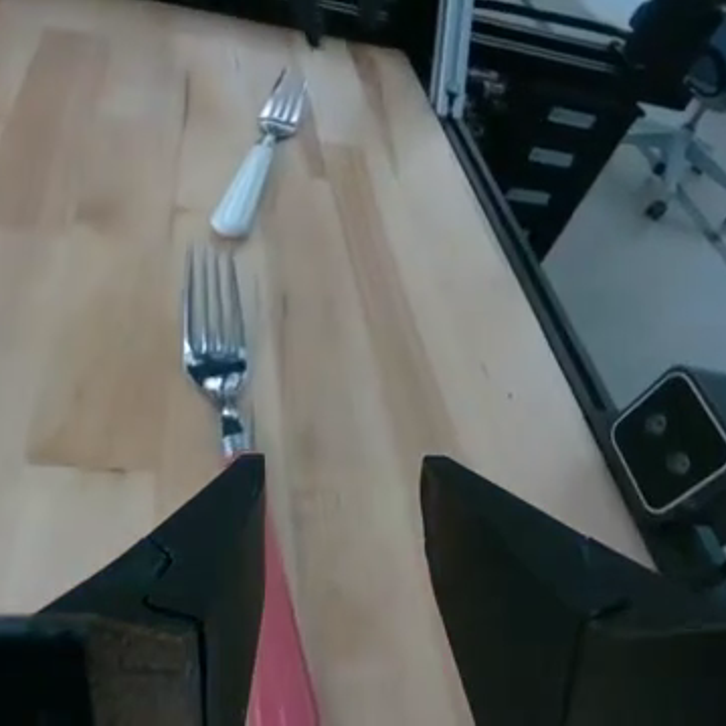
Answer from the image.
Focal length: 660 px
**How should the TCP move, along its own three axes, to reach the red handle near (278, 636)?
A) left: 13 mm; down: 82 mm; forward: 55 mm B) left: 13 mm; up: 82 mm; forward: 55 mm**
A

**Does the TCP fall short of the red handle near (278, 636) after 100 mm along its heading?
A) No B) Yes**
A

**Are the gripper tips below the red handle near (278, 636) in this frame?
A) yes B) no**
B

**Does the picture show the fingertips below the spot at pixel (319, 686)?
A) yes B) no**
B

